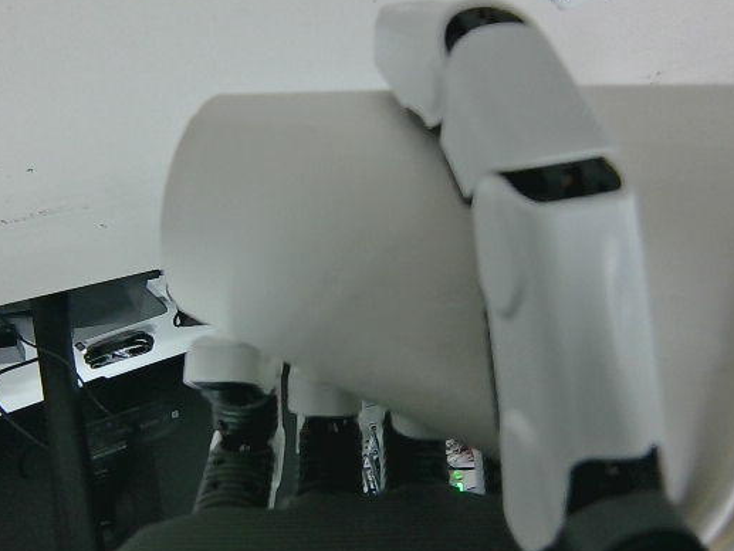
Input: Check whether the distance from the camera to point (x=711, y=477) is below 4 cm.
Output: No.
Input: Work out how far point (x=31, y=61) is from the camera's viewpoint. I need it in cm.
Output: Its depth is about 39.0 cm.
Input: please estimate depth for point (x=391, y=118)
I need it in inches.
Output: Point (x=391, y=118) sits about 4.3 in away.
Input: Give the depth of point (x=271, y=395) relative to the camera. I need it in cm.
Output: Looks like 15.1 cm.
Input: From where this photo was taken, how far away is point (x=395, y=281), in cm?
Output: Approximately 10.3 cm.
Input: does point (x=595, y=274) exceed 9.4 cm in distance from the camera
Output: No.
